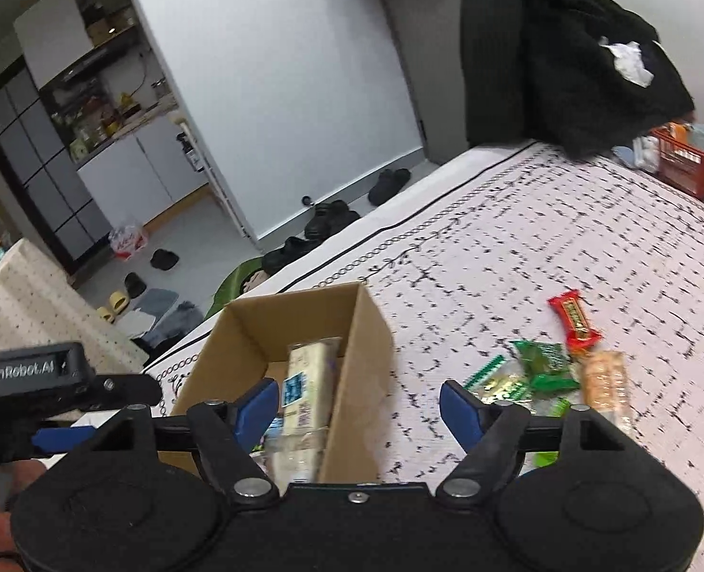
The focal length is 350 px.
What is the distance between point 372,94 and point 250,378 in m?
1.347

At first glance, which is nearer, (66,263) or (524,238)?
(524,238)

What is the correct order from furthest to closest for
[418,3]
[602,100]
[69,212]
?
[69,212]
[418,3]
[602,100]

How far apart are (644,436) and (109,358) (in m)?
0.957

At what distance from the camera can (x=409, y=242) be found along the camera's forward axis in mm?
454

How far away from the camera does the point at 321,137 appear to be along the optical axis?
132.6 centimetres

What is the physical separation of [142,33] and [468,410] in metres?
2.906

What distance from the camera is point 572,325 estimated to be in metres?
0.264

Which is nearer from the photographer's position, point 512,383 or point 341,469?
point 341,469

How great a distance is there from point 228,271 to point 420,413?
1.286 metres

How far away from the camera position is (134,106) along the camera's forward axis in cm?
195.5

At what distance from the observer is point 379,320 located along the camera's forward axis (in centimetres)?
29.3

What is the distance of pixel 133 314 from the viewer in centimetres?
143.5

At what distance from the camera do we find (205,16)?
2.889 ft

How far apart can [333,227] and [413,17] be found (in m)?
0.903

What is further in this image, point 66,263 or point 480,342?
point 66,263

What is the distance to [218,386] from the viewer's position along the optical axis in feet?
0.993

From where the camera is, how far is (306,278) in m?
0.465

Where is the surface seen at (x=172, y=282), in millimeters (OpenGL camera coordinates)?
(-846, 20, -1528)

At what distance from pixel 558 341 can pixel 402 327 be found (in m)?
0.156

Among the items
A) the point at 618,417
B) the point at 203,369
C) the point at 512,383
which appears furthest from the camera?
the point at 203,369

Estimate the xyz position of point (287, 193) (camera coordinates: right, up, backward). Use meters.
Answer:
(-0.258, 0.368, -1.372)

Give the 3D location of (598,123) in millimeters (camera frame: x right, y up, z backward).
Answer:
(389, 263, -421)
